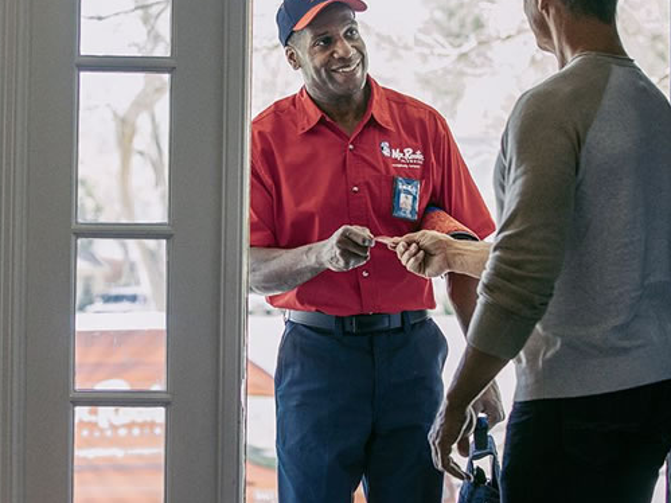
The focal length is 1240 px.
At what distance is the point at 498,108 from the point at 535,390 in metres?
3.31

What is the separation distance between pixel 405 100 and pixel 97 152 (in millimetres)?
1153

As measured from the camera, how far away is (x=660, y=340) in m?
2.51

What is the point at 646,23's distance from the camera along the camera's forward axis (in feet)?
18.9

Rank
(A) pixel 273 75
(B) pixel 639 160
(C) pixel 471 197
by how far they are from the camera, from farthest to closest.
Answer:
(A) pixel 273 75
(C) pixel 471 197
(B) pixel 639 160

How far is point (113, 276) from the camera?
9.87ft

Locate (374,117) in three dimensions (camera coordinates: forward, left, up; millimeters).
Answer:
(3676, -114, 396)

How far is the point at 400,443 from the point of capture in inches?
136

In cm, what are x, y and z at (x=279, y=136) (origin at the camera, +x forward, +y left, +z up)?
(367, 17, 34)

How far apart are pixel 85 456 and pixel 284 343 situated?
79 cm

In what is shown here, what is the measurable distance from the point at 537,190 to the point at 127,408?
1191mm

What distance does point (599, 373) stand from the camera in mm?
2467

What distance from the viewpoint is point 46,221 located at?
9.75ft

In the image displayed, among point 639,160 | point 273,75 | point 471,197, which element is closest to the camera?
point 639,160

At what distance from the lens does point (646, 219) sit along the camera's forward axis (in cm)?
250

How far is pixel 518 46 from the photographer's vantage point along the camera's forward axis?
5679 millimetres

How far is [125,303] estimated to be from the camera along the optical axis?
9.88 feet

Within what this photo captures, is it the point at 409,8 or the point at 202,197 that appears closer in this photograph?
the point at 202,197

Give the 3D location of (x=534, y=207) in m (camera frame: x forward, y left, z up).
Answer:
(2.41, -0.38, 0.08)

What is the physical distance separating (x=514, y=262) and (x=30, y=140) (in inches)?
49.3

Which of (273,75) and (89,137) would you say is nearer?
(89,137)

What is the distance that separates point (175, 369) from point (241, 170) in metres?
0.52

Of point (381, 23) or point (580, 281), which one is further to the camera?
point (381, 23)
